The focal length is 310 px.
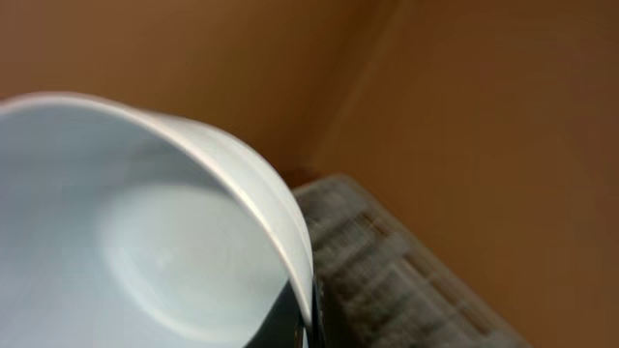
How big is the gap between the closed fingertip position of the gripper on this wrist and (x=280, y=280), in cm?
4.1

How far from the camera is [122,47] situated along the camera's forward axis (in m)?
0.283

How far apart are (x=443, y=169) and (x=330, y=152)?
22.9 cm

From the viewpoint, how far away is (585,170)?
39.1 centimetres

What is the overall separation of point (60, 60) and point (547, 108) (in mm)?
539

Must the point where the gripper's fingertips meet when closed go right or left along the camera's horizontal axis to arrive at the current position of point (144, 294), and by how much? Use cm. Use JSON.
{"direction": "left", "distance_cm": 7.1}

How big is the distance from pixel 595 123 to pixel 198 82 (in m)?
0.479

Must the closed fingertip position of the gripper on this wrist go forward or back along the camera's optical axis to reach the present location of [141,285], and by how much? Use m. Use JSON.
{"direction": "forward", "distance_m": 0.041}

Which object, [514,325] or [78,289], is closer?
[78,289]

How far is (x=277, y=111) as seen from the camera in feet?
1.669

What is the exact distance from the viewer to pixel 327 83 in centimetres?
54.5

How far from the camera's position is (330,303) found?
7.2cm

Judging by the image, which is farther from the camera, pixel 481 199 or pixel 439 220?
pixel 439 220

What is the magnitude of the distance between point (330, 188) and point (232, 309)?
1.323 feet

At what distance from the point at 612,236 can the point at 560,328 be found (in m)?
0.151

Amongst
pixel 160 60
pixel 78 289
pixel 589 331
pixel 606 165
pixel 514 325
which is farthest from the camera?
pixel 514 325

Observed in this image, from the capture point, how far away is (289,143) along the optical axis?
60.1cm

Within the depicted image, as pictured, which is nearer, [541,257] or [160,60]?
[160,60]

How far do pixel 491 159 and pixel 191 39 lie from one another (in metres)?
0.432

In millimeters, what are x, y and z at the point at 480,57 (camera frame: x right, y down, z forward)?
(248, -165, 443)

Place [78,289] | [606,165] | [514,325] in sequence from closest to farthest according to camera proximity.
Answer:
[78,289] < [606,165] < [514,325]

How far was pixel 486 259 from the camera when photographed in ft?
1.593

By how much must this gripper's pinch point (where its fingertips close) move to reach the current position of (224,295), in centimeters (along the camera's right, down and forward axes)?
(-3.6, 2.0, 4.4)

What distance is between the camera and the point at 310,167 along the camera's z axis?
2.269 feet

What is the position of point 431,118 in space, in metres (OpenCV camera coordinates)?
(0.202, -0.088, 0.505)

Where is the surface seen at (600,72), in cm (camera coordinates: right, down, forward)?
(34.7, -11.8, 36.7)

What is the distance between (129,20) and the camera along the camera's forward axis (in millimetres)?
271
